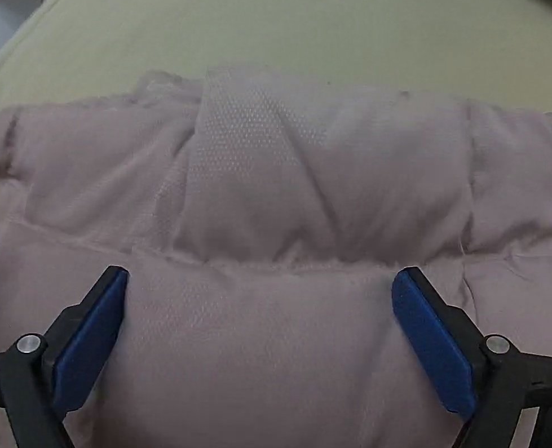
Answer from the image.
Input: Compute the depth of the spot at pixel column 309, row 62 in camera coordinates.
Output: ~33.0 centimetres
Input: Is it the spot at pixel column 100, row 2 or the spot at pixel column 89, row 91 that's farther from the camera?
Output: The spot at pixel column 100, row 2
Input: Based on this photo, what's the distance between the spot at pixel column 89, row 91 and the spot at pixel column 169, row 50?
Output: ~11.4 centimetres
Input: What is the distance between the spot at pixel column 536, row 19 and the spot at pixel column 127, row 89, measured point to point?
Output: ~56.9 centimetres
